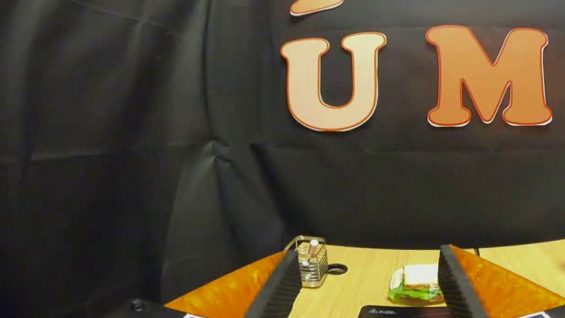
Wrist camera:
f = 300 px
<question>Less than 70 centimetres from the camera: is that where pixel [296, 161] is? Reply YES or NO.</question>
<answer>NO.</answer>
<question>nearer the camera? pixel [327, 77] or pixel [262, 117]</question>
<answer>pixel [327, 77]</answer>
<question>Which is nearer in depth, pixel [536, 67] or pixel [218, 96]?</question>
<answer>pixel [536, 67]</answer>
<question>I need to know if pixel [555, 91] is closer than 34 centimetres to the camera. Reply YES or NO.</question>
<answer>NO.</answer>
<question>How far into the scene is pixel [499, 317], counting from the camera? (Unit: cm) Leave out the unit.</question>
<answer>6.5</answer>
<question>What's the 3D distance pixel [262, 117] to pixel [218, 96]? (Unit: cm) Leave out the unit.</question>
<answer>16.2</answer>
<question>What's the spatial distance between pixel [499, 317] and pixel [296, 161]? (Unit: cm) Leave out the unit.</question>
<answer>83.2</answer>
